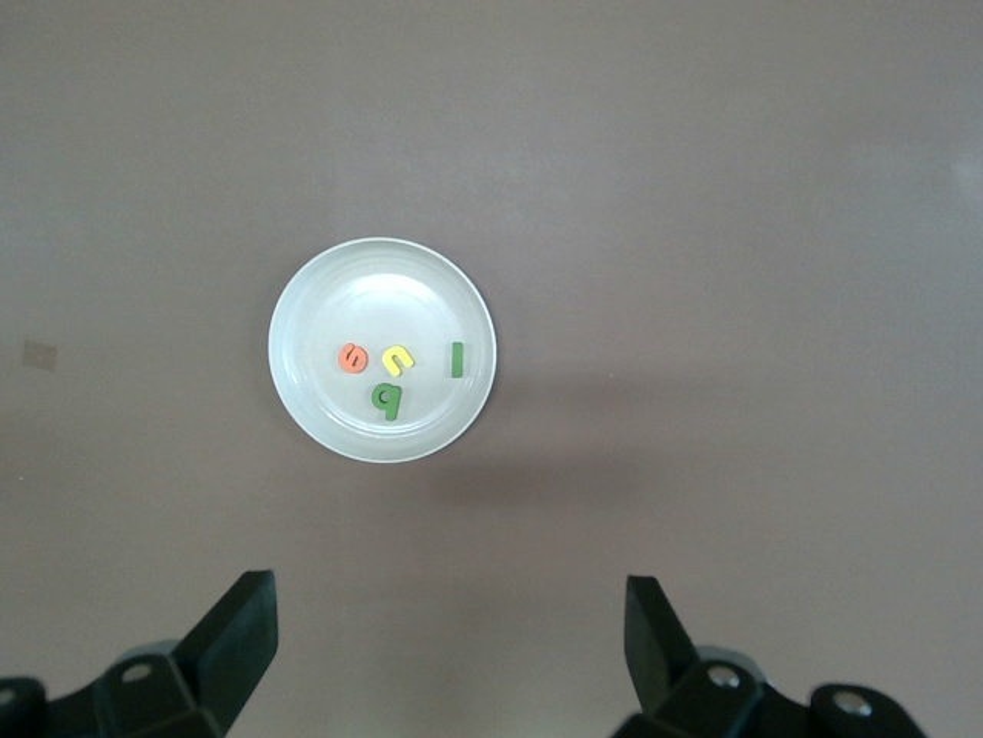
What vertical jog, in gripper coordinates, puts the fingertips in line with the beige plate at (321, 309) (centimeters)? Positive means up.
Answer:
7.2
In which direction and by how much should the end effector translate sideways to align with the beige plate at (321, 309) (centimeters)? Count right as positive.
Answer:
-14.1
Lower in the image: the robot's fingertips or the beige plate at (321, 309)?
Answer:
The robot's fingertips.
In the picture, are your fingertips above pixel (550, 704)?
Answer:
Yes.
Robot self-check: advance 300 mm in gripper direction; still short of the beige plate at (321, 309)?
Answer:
Yes.
